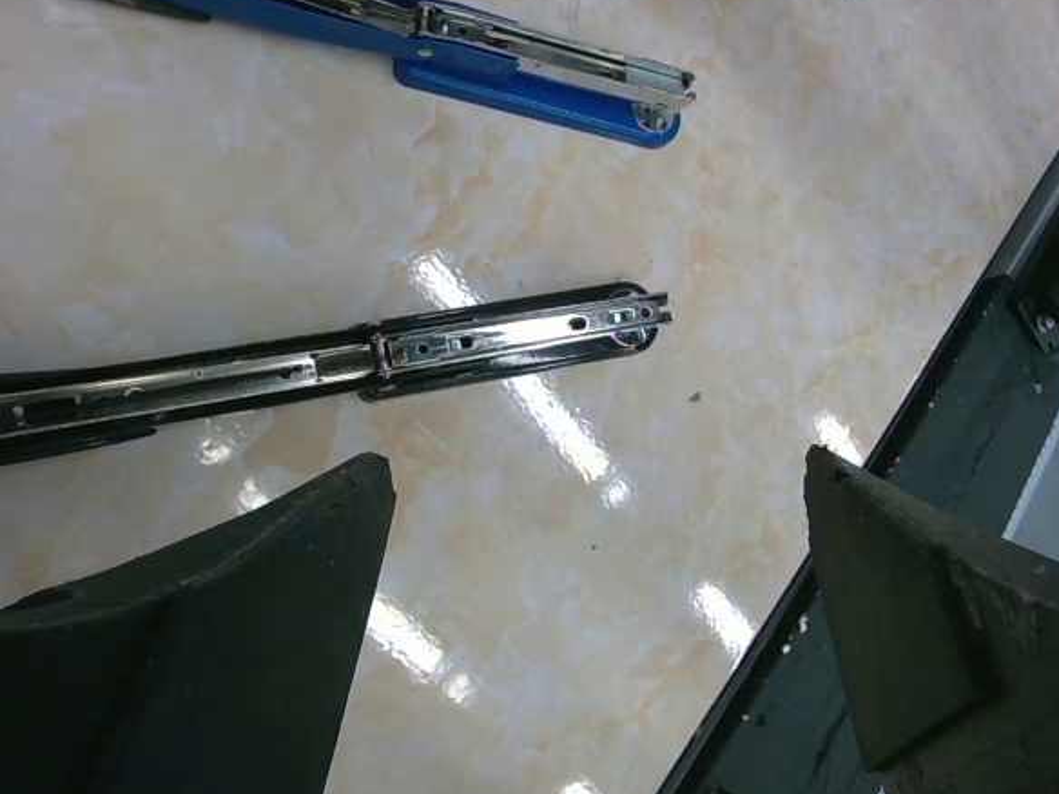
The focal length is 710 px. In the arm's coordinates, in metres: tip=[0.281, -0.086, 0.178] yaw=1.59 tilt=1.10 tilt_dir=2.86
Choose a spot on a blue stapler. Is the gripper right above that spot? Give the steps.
Blue stapler: pixel (454, 51)
Where the gripper would land: (401, 480)
Gap right in the image: about 0.008 m
Gap up in the image: about 0.179 m
Image right, in the arm's axes = (cos(yaw), sin(yaw)) = (cos(1.59), sin(1.59)) = (-0.019, 1.000)
Image up, in the arm's axes = (-sin(yaw), cos(yaw)) = (-1.000, -0.019)
Move = gap right * image right + gap up * image up = 0.008 * (-0.019, 1.000) + 0.179 * (-1.000, -0.019) = (-0.179, 0.005) m
New position = tip + move = (0.281, -0.086) + (-0.179, 0.005) = (0.102, -0.081) m
Distance to move = sqrt((-0.179)^2 + 0.005^2) = 0.179 m
Lined up (within 0.02 m)? 0.179 >= 0.02, so no
